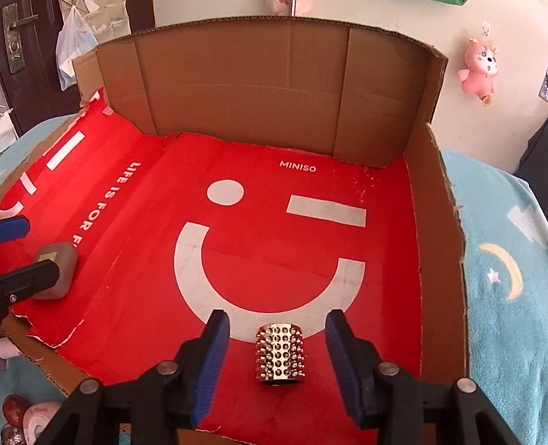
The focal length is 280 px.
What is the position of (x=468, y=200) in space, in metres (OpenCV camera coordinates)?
(0.219, -0.030, 0.252)

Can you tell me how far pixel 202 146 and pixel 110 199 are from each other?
0.11 meters

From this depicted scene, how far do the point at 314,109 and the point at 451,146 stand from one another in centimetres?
112.4

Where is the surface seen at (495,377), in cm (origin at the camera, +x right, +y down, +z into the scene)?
(16.0, 10.6, 12.3)

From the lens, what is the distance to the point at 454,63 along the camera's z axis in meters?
0.77

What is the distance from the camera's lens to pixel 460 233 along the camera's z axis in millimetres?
106

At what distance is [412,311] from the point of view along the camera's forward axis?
0.452 feet

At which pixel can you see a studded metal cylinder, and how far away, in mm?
(281,354), 123 mm

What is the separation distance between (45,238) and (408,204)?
1.067 feet

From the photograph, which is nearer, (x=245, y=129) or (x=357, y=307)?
(x=357, y=307)

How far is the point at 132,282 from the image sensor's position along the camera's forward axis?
0.17 meters

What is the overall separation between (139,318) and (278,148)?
208 mm

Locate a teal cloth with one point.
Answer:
[517, 295]

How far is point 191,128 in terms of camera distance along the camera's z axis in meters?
0.29

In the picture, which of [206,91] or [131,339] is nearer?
[131,339]

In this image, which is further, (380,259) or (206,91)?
(206,91)

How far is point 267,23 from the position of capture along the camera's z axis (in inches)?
7.39

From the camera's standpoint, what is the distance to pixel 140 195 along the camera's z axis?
231 millimetres

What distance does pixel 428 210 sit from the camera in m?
0.16
